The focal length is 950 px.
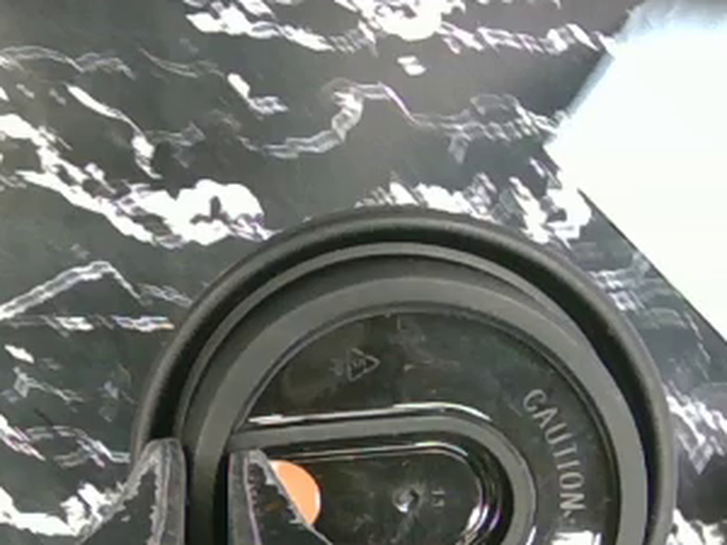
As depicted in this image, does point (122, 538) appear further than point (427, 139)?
No

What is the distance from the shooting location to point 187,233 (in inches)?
17.05

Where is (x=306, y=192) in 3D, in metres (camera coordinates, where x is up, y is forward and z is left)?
(0.038, 0.464, 0.028)

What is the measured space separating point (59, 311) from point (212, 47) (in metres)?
0.145

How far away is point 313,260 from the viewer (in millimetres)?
150

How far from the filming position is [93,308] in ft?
1.339

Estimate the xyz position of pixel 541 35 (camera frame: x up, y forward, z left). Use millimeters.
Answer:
(127, 541, -94)

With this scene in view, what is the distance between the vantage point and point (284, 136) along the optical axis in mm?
462

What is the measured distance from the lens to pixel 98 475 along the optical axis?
1.308ft

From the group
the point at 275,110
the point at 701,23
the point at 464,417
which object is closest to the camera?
the point at 464,417

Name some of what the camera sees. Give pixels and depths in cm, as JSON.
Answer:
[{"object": "round black plastic lid", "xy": [524, 475], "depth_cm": 14.5}]

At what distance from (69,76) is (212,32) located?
7.3 centimetres

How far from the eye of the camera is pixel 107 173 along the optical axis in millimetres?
419

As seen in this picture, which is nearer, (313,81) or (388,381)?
(388,381)

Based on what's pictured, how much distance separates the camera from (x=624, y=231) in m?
0.548

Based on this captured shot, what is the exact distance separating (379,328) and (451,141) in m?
0.373

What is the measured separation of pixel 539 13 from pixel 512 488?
43.9 centimetres

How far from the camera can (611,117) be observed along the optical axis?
0.556 metres
